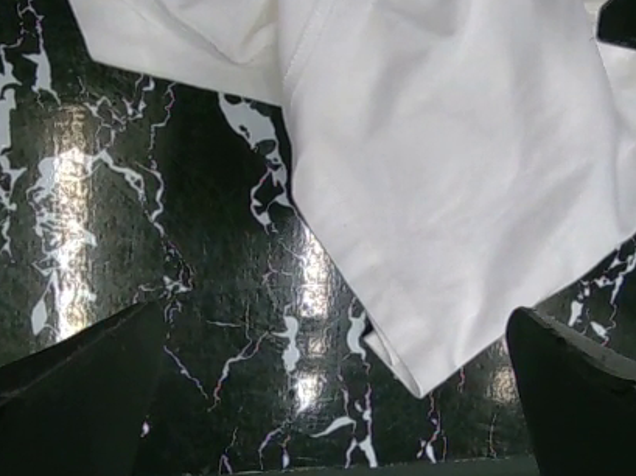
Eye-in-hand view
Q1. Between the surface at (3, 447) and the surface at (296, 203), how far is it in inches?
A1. 7.7

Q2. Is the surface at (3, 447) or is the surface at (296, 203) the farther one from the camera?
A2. surface at (296, 203)

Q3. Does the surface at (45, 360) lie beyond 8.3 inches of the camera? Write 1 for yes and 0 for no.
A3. 0

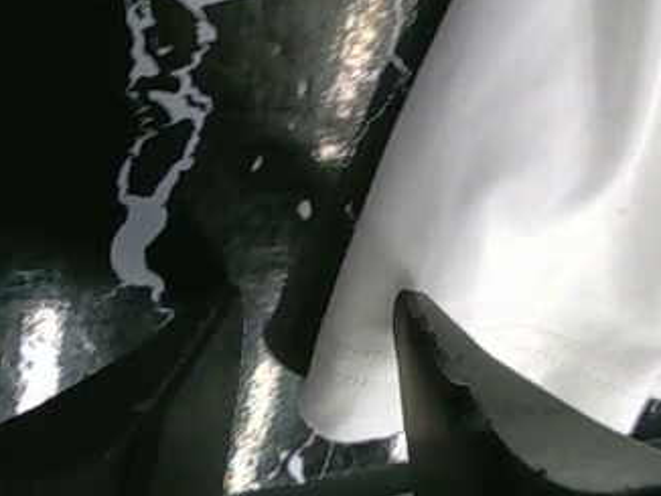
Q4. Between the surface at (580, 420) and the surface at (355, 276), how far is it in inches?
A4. 2.8

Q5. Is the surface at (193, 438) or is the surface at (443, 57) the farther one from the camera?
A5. surface at (443, 57)

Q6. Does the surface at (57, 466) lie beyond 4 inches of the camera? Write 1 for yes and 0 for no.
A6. 0

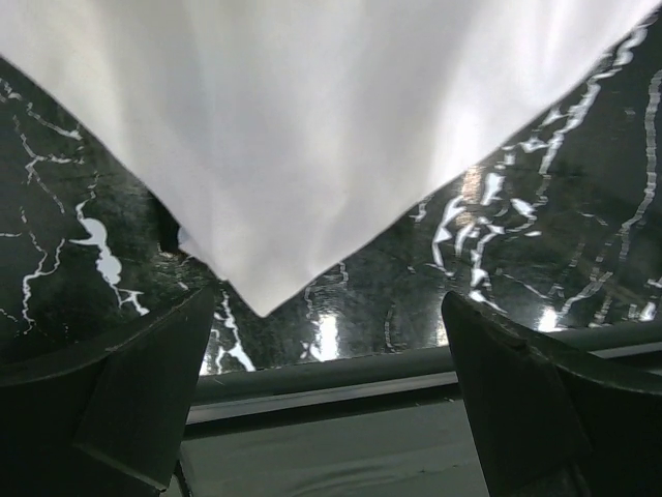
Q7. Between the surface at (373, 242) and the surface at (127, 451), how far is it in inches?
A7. 4.5

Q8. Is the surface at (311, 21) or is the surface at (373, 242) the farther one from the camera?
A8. surface at (373, 242)

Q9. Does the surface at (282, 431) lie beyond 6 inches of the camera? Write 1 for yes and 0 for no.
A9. 1

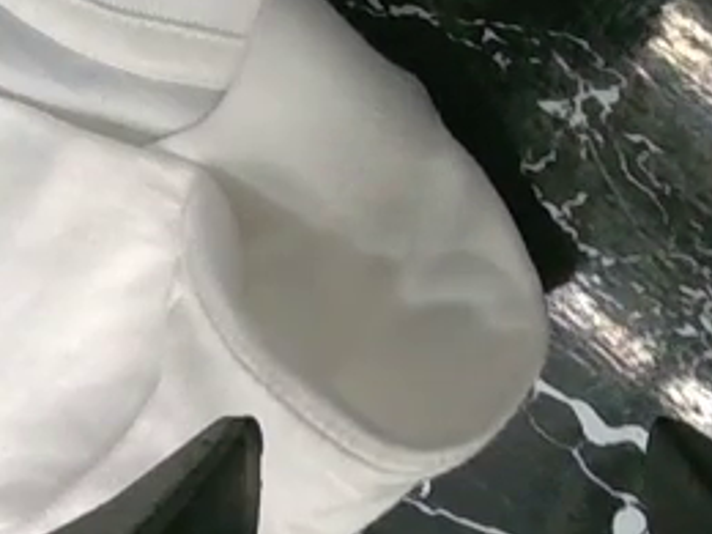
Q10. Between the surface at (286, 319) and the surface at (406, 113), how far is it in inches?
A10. 1.5

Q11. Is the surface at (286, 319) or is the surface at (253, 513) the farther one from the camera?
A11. surface at (286, 319)

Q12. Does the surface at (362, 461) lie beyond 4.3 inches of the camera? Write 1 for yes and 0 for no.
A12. 1

